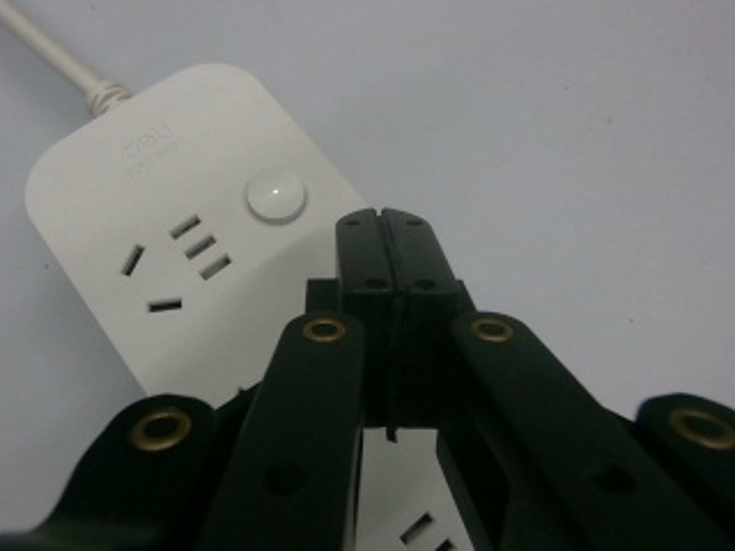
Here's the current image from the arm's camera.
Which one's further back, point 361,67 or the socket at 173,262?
It would be point 361,67.
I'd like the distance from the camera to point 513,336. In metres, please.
Roughly 0.076 m.
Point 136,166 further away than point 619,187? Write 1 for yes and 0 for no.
0
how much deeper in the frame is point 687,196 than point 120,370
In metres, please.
Close to 0.035 m.
